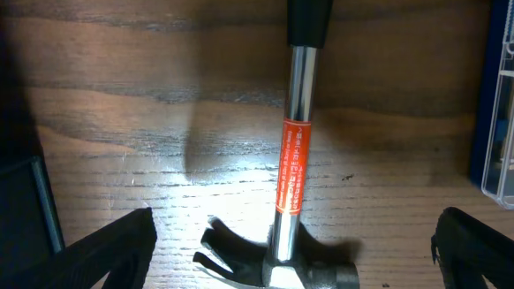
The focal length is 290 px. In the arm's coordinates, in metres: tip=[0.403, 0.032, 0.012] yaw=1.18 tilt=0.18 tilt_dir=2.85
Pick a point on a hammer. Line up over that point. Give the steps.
Hammer: at (298, 263)
Spot straight below the gripper: (280, 216)
Offset right in the image: about 0.007 m
Offset up in the image: about -0.023 m
Image right, in the arm's axes = (cos(yaw), sin(yaw)) = (cos(1.18), sin(1.18)) = (0.381, 0.925)
Image up, in the arm's axes = (-sin(yaw), cos(yaw)) = (-0.925, 0.381)
Move = offset right * image right + offset up * image up = 0.007 * (0.381, 0.925) + (-0.023) * (-0.925, 0.381) = (0.024, -0.002) m
Goal = tip + move = (0.403, 0.032) + (0.024, -0.002) = (0.427, 0.030) m
Distance to move = sqrt(0.024^2 + (-0.002)^2) = 0.024 m
Lined up before moving (within 0.02 m)? 0.024 >= 0.02, so no
